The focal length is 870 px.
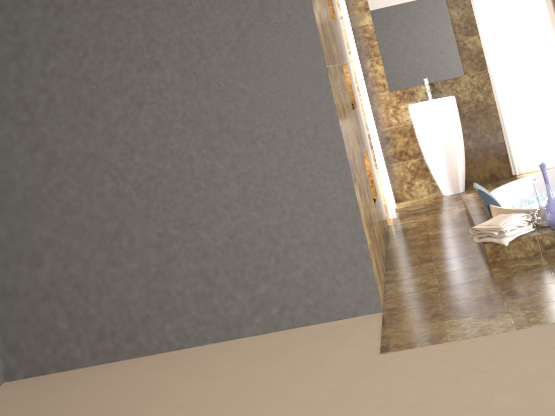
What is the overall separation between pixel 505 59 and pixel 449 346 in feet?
16.0

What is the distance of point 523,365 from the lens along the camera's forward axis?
4.09 m

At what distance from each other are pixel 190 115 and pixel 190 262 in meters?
0.86

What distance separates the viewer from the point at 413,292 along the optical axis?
18.4 feet

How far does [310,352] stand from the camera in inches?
194

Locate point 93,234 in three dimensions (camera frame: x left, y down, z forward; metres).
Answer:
(1.11, 0.15, 5.53)

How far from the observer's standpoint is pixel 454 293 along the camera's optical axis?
17.7 ft

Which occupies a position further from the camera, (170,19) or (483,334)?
(170,19)

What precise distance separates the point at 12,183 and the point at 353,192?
2099mm

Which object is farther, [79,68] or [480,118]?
[480,118]

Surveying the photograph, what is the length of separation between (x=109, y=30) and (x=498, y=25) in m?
4.68

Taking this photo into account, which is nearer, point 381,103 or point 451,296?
point 451,296

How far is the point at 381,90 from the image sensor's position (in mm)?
8916

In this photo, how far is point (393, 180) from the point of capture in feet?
29.7

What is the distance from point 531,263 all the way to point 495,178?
3.37m

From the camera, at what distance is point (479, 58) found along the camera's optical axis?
8.73m

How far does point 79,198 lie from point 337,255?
1.60m

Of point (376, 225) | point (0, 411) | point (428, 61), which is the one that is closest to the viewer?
point (0, 411)

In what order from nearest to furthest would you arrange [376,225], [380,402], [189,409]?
[380,402] < [189,409] < [376,225]

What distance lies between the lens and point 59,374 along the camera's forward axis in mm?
5658

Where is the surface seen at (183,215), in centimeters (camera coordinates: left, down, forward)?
(56, 4, 543)

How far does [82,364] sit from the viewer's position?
566cm

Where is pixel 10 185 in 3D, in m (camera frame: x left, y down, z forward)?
(1.65, -0.14, 5.56)
